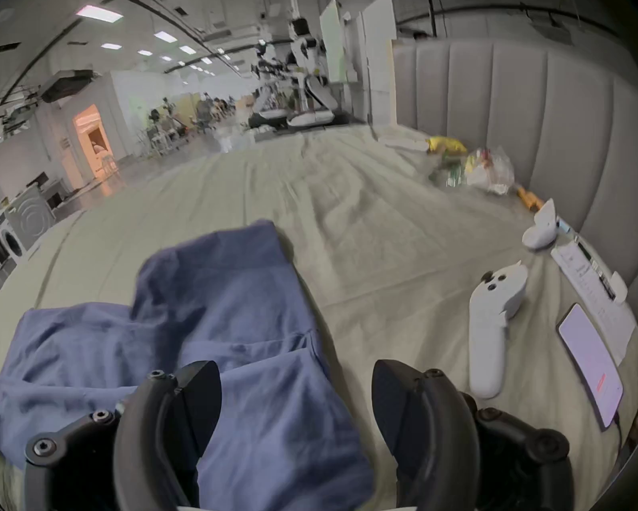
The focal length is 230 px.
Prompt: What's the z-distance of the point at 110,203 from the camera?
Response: roughly 0.568 m

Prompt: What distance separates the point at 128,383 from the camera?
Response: roughly 0.132 m

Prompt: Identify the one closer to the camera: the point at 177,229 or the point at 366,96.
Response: the point at 177,229

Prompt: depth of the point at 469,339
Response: roughly 0.164 m

